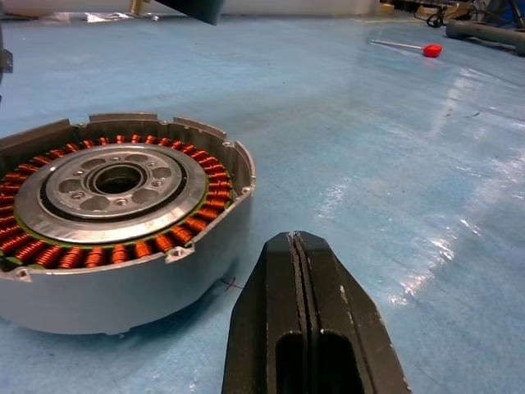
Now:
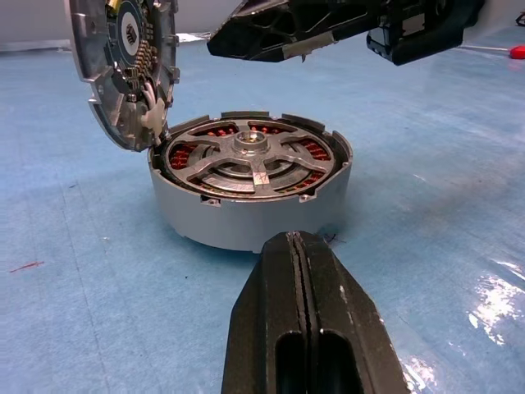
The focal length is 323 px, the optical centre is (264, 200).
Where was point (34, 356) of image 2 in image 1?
out of view
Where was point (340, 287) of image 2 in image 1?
on the gripper
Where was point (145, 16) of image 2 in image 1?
out of view
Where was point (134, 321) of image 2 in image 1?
out of view
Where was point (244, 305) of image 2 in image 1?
on the gripper
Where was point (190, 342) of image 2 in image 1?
out of view
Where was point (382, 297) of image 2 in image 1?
hidden
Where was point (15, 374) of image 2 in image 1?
out of view
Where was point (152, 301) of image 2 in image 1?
out of view
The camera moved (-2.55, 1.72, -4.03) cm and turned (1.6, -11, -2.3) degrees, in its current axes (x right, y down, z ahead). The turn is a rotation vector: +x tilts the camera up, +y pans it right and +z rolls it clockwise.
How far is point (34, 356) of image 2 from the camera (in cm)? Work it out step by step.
In image 1: out of view, so can't triangulate
Depth ≈ 11.5 cm
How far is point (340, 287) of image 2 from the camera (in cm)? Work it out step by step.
In image 1: it moves with the camera, so can't triangulate
Depth ≈ 6.9 cm
